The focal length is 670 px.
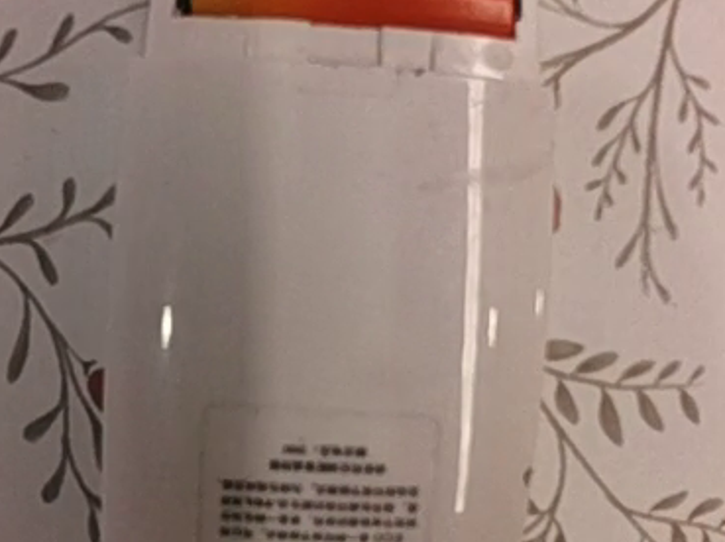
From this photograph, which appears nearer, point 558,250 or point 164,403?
point 164,403

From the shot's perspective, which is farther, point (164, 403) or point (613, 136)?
point (613, 136)

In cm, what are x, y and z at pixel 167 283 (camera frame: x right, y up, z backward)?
(-2.3, -0.1, -7.7)

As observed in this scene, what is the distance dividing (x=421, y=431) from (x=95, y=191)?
60 mm

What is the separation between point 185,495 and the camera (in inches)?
2.99

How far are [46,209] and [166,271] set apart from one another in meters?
0.033

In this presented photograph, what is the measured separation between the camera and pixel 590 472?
0.316 ft

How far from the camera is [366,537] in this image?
7.7cm

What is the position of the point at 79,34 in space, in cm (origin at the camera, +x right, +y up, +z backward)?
(-4.5, 3.8, -9.6)

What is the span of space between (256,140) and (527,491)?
0.180 ft

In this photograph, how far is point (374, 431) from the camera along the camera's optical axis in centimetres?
7.8

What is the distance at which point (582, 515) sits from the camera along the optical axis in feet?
0.316

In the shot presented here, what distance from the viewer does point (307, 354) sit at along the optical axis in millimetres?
78

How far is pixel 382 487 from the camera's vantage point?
0.078 metres

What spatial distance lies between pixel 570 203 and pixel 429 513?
0.161ft

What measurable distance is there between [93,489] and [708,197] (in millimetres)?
107

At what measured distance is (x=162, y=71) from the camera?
79 mm

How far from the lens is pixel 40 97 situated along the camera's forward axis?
0.096 metres

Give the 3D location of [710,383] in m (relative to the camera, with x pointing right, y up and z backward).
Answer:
(0.056, -0.017, -0.096)
